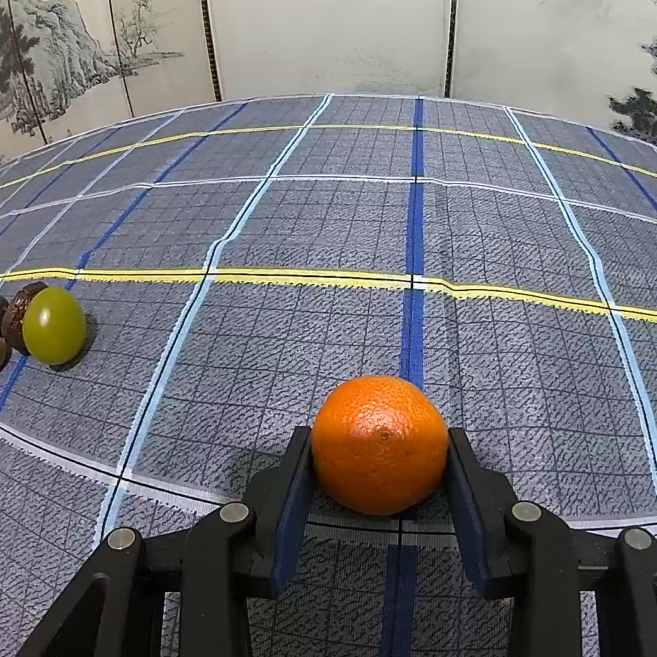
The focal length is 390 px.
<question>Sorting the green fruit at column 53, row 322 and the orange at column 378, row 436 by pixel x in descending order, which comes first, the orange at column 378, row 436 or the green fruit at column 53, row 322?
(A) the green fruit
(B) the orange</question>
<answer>(B) the orange</answer>
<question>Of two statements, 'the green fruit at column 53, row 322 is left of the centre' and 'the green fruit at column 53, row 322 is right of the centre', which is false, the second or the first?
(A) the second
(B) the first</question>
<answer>(A) the second</answer>
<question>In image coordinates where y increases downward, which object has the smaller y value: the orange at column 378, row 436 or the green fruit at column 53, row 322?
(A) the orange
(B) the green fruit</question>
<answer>(B) the green fruit</answer>
